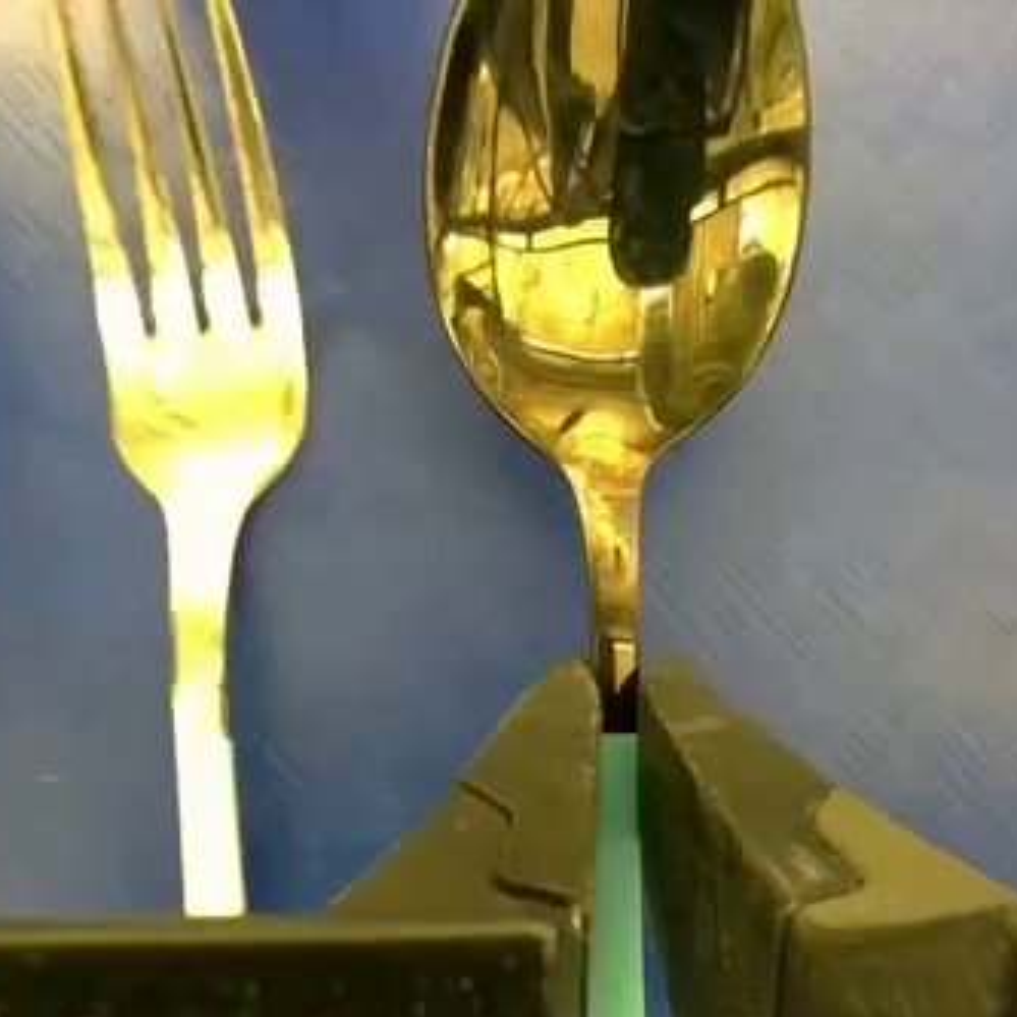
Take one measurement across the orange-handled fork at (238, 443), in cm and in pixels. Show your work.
Actual size: about 2.4 cm
Opposite edges: (126, 460), (301, 434)
Size in pixels = sqrt((301 - 126)^2 + (460 - 434)^2) = 177 px
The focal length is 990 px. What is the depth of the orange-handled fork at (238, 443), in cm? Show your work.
Distance = focal length * actual size / size in pixels = 990 * 2.4 / 177 = 13.4 cm
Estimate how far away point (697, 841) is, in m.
0.07
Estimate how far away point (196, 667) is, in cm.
12.8
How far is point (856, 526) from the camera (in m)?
0.13
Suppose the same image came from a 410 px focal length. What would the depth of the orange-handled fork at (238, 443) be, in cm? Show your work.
Distance = focal length * actual size / size in pixels = 410 * 2.4 / 177 = 5.6 cm
